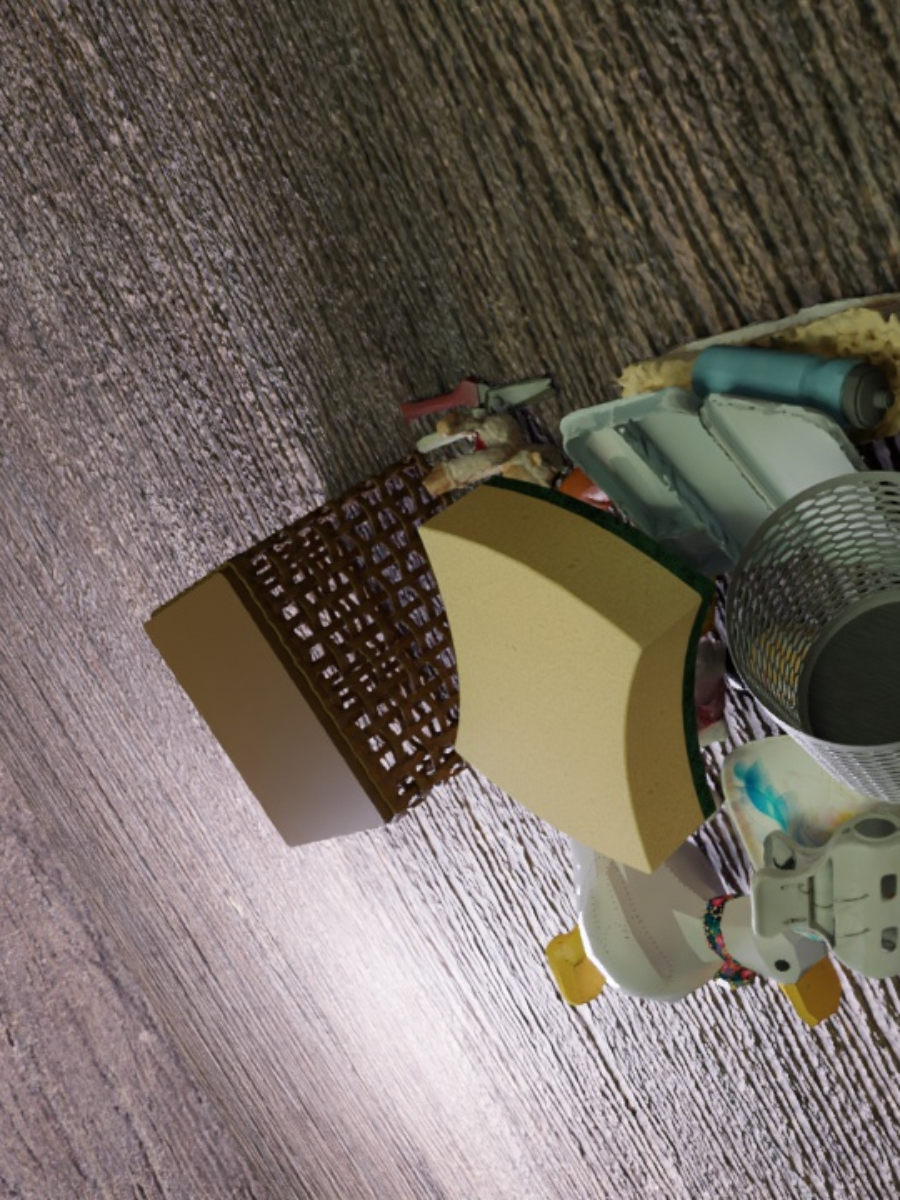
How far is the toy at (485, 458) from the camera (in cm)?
118.9
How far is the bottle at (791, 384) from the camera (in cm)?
88.3
